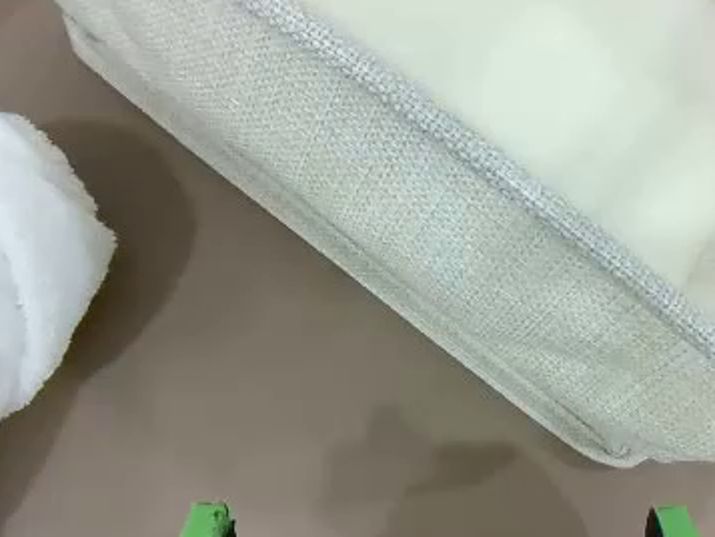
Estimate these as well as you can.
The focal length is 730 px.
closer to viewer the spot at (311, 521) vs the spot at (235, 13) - the spot at (235, 13)
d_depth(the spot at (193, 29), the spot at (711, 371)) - 2.6 cm
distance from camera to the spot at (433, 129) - 13.2 cm
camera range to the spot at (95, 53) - 24.7 cm
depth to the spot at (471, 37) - 26.9 cm
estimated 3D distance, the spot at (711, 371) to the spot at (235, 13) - 12.1 cm
